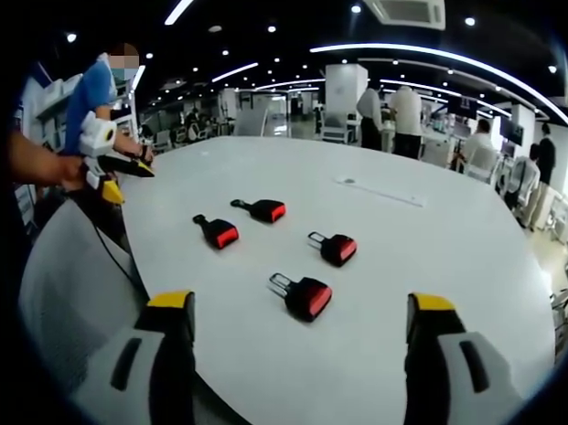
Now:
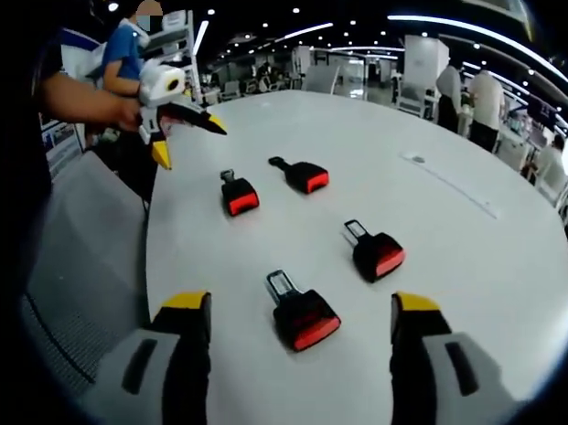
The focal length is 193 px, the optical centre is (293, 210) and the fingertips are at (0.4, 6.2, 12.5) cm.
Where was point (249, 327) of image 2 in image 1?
[267, 317]
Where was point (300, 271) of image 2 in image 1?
[288, 271]
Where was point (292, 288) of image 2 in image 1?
[290, 281]
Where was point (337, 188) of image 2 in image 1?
[293, 215]
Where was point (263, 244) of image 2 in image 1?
[253, 262]
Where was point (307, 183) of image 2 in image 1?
[271, 214]
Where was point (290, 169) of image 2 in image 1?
[252, 207]
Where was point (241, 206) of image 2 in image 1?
[226, 239]
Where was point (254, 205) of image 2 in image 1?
[235, 237]
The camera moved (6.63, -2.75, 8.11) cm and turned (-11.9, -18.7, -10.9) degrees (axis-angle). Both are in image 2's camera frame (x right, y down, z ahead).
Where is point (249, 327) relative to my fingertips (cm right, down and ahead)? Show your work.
Same point in image 1: (267, 317)
Lens distortion: significant, but it mostly cancels in the depth
Corrected for the turn = (267, 317) rotated by (11.9, 18.7, 10.9) degrees = (315, 269)
Parallax in x = 315 − 249 = 66 px
Pixels from centre = 315 − 293 = 22 px
Depth = (focal length × move right − pixels from centre × move ahead) / parallax = (193 × 6.63 − 22 × 8.11) / 66 = (1279.59 − 178.42) / 66 = 1101.17 / 66 = 16.7 cm
Right of the camera ≈ -4.5 cm
Down from the camera ≈ 12.0 cm
Offset = (right, down, depth) − fingertips = (-4.5, 12.0, 16.7) − (0.4, 6.2, 12.5) = (-4.9, 5.8, 4.2) cm
Would closing now pinch that exact spot? no
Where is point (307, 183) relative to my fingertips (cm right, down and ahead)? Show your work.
Same point in image 1: (271, 214)
Lens distortion: small
Corrected for the turn = (271, 214) rotated by (11.9, 18.7, 10.9) degrees = (338, 175)
Parallax in x = 338 − 307 = 31 px
Pixels from centre = 338 − 293 = 45 px
Depth = (focal length × move right − pixels from centre × move ahead) / parallax = (193 × 6.63 − 45 × 8.11) / 31 = (1279.59 − 364.95) / 31 = 914.64 / 31 = 29.5 cm
Right of the camera = (x − centre x) × depth / focal length = (307 − 293) × 29.5 / 193 = 2.1 cm
Down from the camera = (y − centre y) × depth / focal length = (183 − 210) × 29.5 / 193 = -4.1 cm
Offset = (right, down, depth) − fingertips = (2.1, -4.1, 29.5) − (0.4, 6.2, 12.5) = (1.7, -10.3, 17.0) cm
Would closing now pinch that exact spot? no
